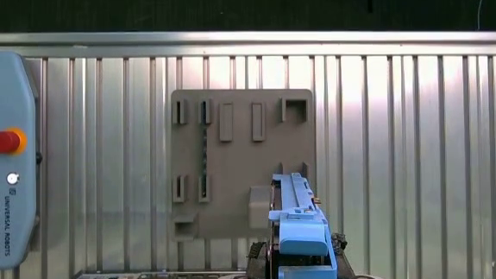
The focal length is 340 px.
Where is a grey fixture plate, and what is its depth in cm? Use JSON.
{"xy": [229, 163], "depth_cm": 49.9}
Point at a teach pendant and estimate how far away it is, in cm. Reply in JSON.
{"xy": [13, 180], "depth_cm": 45.3}
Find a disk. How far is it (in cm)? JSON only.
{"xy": [295, 218], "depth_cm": 14.8}
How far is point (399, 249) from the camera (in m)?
0.52
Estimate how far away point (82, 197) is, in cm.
49.7
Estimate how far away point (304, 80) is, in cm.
51.4
